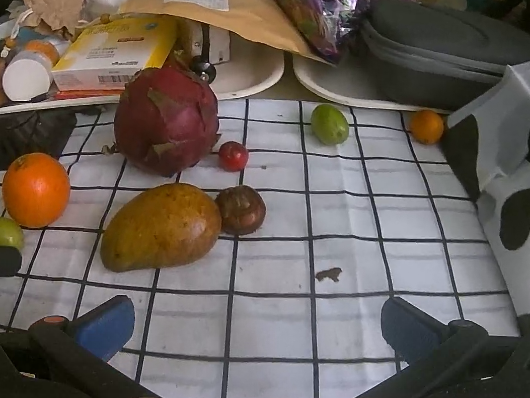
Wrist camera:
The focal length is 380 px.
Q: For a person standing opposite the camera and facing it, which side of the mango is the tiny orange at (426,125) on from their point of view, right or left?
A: Left
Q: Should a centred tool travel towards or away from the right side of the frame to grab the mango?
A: Away from
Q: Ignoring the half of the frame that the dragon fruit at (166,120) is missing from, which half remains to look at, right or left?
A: Left
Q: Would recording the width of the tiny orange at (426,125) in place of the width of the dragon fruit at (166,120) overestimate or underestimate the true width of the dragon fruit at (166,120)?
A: Underestimate
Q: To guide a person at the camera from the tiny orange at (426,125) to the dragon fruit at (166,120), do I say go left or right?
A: Left
